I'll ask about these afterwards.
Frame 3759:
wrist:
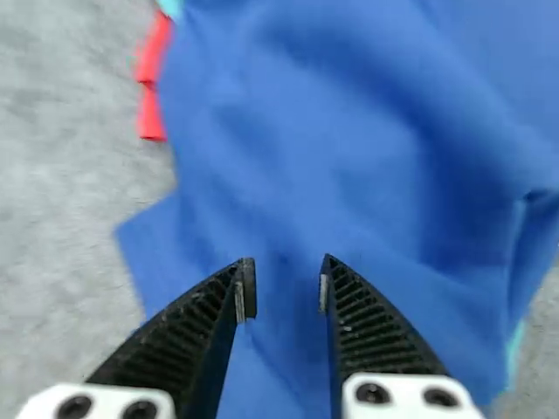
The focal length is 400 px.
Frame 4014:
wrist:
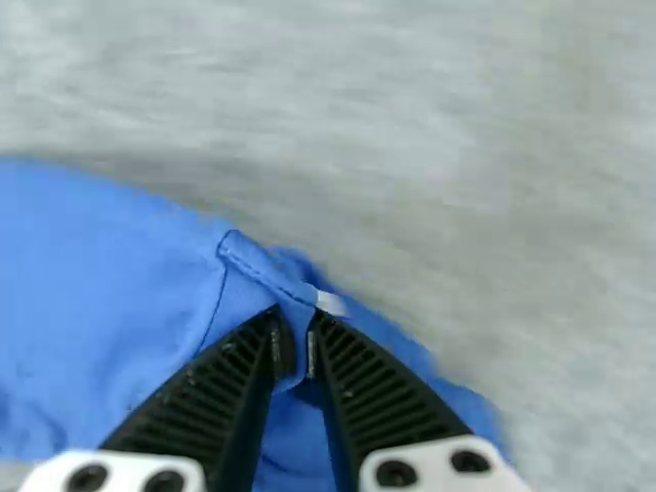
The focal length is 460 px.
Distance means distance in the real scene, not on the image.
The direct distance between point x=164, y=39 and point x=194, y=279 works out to 74 millimetres.
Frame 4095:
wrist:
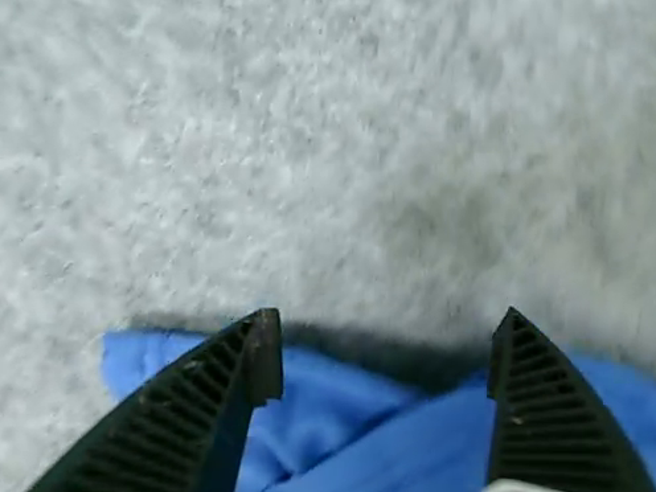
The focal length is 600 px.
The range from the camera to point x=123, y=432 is 92 millimetres.
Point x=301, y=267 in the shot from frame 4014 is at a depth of 167 millimetres.
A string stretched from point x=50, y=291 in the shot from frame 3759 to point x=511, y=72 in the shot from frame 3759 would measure 227 millimetres.
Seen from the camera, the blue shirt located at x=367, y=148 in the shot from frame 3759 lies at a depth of 172 millimetres.
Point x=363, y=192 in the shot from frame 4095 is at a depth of 152 millimetres.
